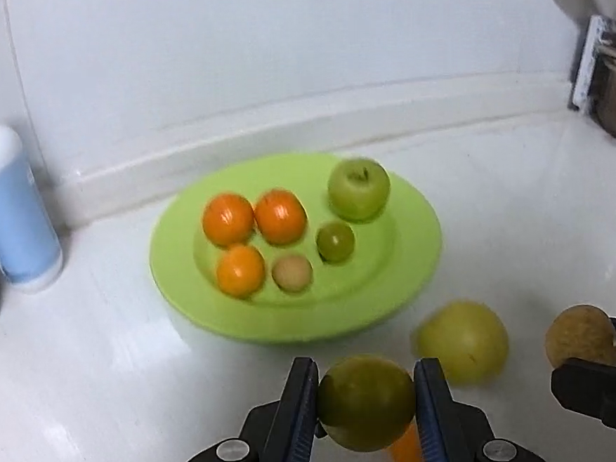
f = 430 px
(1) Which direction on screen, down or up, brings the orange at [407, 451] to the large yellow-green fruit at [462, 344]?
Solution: Up
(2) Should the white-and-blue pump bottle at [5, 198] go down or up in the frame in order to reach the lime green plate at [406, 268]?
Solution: Down
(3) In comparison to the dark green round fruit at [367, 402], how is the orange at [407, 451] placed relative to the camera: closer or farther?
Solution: Farther
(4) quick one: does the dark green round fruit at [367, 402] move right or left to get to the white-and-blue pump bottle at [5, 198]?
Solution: Left
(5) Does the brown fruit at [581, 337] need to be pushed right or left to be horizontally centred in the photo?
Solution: Left
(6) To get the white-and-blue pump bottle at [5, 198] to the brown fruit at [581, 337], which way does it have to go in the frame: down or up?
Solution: Down
